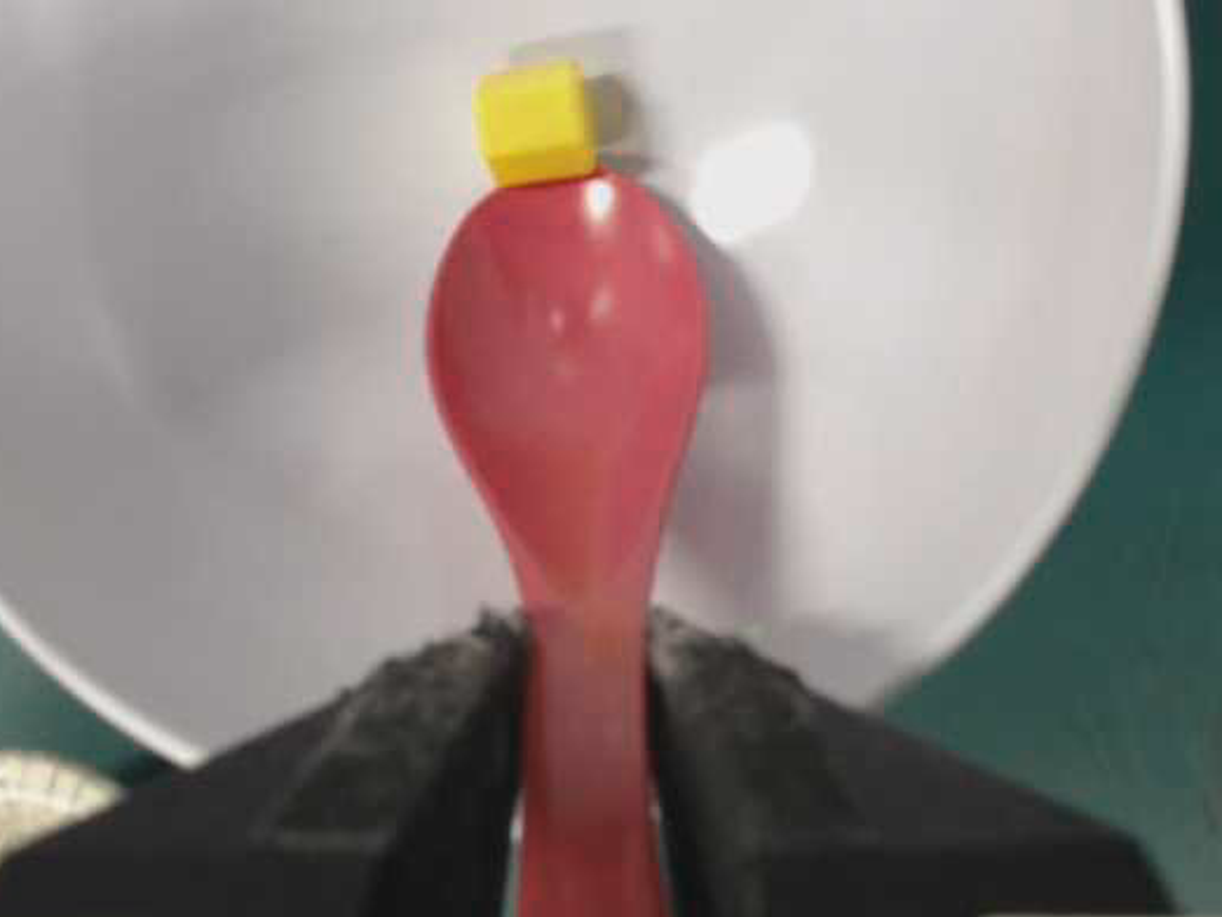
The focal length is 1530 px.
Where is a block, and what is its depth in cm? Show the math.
Position in the image: (535, 125)
Endpoints: (525, 63), (543, 184)
Apparent span = √((543 − 525)² + (184 − 63)²) = 122 px
Actual span ≈ 1.5 cm
Distance from the camera = focal length × actual span ÷ apparent span = 1530 × 1.5 ÷ 122 = 18.8 cm
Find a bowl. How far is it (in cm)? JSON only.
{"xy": [179, 350], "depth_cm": 20.9}
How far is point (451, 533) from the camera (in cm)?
21.0
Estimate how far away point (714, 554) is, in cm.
20.0
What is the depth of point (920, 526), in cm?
17.7
